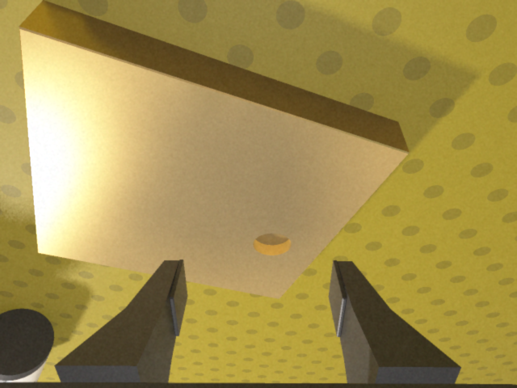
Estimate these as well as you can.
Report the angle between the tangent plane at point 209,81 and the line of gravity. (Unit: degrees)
0 degrees
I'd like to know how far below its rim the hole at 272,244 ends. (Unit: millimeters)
7 mm
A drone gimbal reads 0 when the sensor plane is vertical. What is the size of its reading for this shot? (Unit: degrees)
42 degrees
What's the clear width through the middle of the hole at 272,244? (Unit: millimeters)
21 mm
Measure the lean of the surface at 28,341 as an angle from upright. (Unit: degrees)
0 degrees
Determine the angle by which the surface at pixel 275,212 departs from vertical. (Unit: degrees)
90 degrees
